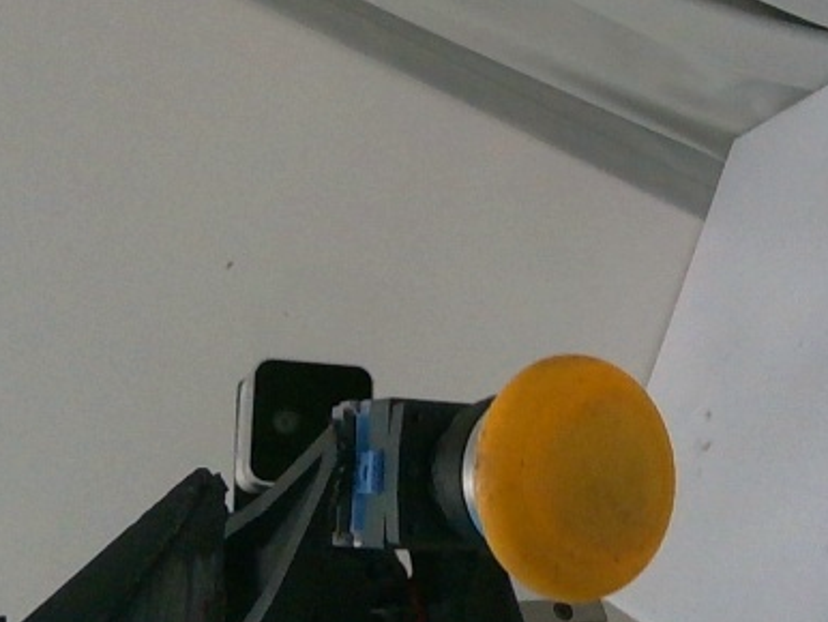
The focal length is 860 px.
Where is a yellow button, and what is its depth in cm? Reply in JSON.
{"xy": [575, 479], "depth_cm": 12.3}
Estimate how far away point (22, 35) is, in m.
0.74
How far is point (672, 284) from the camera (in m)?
0.86
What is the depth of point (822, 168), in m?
0.69
